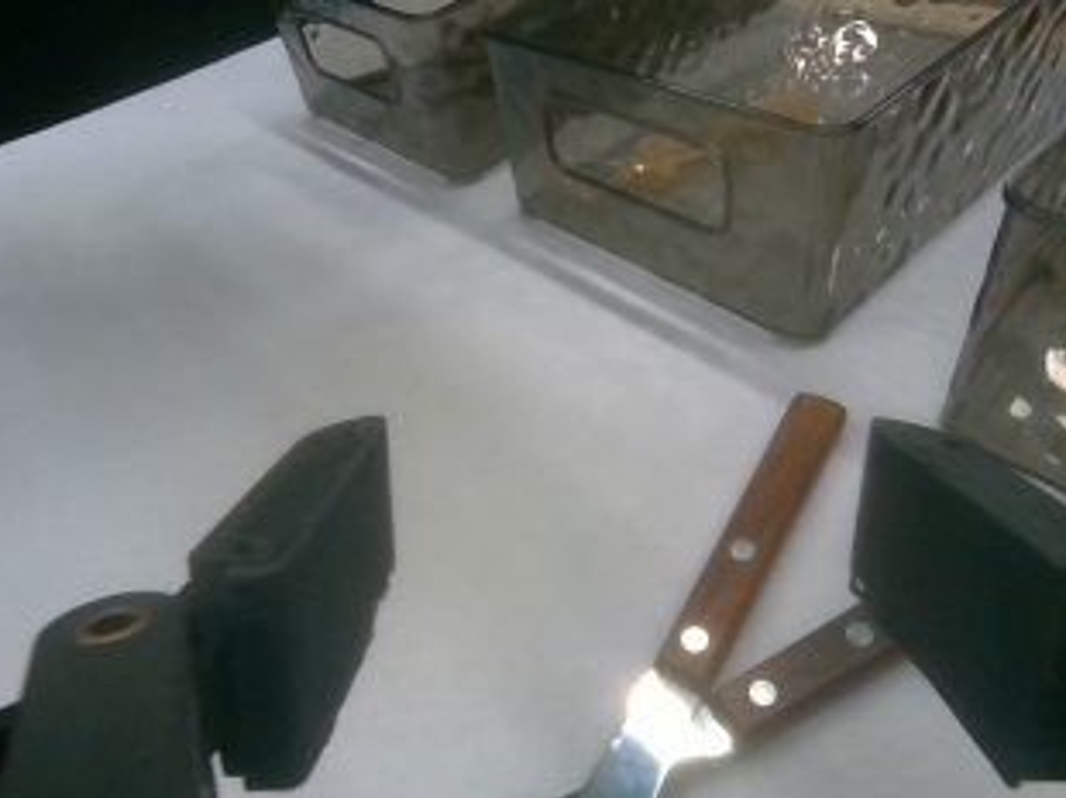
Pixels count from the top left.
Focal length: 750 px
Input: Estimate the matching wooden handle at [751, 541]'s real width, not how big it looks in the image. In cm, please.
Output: 1.3cm
